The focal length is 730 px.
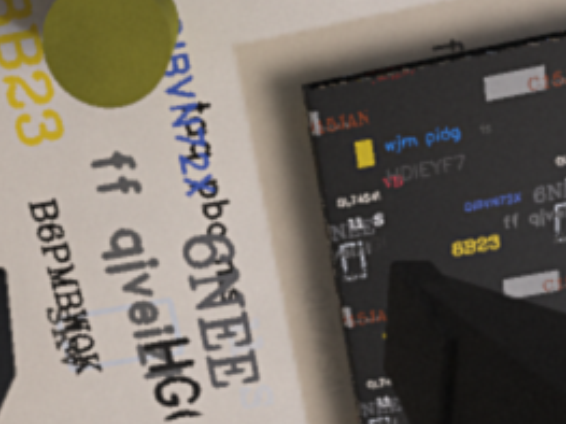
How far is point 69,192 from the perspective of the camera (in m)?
0.242

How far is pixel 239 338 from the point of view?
0.880 feet

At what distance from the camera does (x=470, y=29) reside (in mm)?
237

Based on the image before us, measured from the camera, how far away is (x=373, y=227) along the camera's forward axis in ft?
0.798

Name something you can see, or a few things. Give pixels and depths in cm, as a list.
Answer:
- cylinder [110, 37]: 17.8 cm
- book [541, 205]: 24.6 cm

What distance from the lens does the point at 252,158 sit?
245 millimetres

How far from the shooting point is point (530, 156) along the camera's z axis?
0.787 ft
